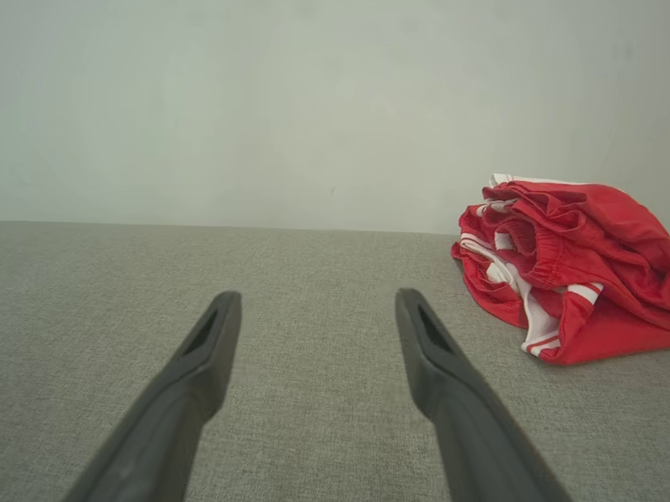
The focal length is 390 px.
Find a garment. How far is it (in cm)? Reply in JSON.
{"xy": [576, 266], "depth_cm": 24.4}
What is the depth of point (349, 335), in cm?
26.1
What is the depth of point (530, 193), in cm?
27.3
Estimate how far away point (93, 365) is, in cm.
24.0
